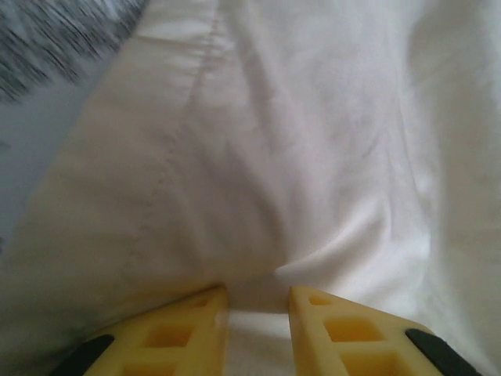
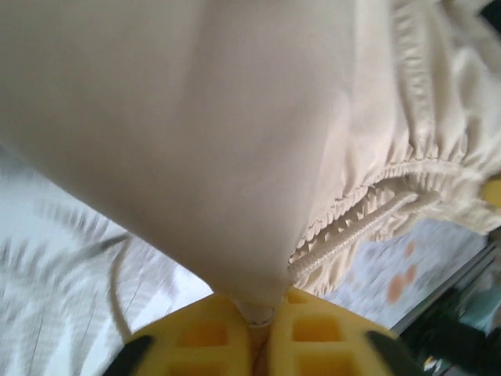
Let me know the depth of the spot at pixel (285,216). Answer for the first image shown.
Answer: 11.5 cm.
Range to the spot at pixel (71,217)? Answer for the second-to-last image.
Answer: Its depth is about 7.7 cm.
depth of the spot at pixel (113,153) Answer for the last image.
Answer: Roughly 8.3 cm.
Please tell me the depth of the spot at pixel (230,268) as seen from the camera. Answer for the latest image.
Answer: Roughly 8.1 cm from the viewpoint.
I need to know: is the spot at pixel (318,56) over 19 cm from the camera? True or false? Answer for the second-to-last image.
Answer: False.
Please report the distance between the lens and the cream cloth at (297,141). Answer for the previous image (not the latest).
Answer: About 12.2 cm.
